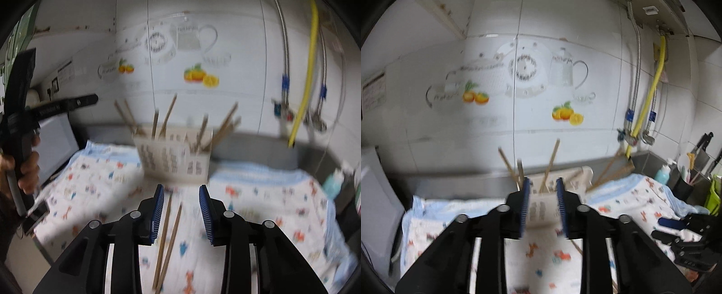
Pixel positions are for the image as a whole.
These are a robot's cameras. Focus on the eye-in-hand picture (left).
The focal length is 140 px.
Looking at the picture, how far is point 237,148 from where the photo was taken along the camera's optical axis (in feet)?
1.31

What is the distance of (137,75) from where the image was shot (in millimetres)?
373

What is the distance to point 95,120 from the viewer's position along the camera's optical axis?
0.53 meters

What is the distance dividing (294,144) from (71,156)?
0.90 metres

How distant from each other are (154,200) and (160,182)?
0.975 feet

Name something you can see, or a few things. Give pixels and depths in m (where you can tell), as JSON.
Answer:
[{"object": "beige slotted utensil holder", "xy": [174, 156], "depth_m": 0.327}, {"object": "white appliance", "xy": [56, 145]}]

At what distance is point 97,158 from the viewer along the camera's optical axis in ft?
1.65

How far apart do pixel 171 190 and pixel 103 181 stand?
8.99 inches

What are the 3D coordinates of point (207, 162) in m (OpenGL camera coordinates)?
(0.066, -0.020, -0.327)

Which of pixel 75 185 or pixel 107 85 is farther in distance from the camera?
pixel 107 85

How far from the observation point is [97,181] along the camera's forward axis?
396 millimetres

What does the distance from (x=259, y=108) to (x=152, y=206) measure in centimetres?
38.3

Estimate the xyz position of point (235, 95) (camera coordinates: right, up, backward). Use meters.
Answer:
(0.151, 0.160, -0.337)

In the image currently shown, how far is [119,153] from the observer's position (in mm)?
501

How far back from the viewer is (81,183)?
0.38 m

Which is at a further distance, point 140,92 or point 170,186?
point 140,92

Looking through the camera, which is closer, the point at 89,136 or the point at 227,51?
the point at 227,51

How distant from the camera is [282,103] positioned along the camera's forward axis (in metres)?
0.28
